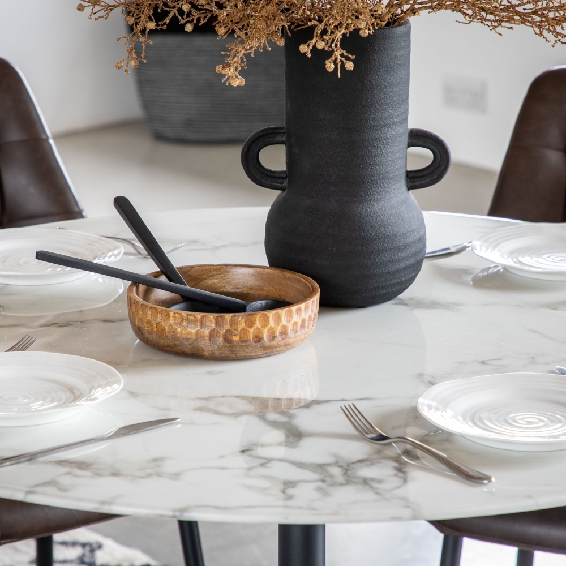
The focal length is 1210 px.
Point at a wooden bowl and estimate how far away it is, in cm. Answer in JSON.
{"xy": [227, 325], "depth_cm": 139.1}
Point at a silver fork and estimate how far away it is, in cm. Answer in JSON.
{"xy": [385, 439], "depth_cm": 125.0}
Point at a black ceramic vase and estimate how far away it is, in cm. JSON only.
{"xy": [348, 171], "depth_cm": 152.0}
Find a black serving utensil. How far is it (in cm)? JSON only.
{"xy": [160, 283], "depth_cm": 145.9}
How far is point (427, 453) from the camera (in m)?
1.23
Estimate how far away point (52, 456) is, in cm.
123.1
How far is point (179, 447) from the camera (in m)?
1.24
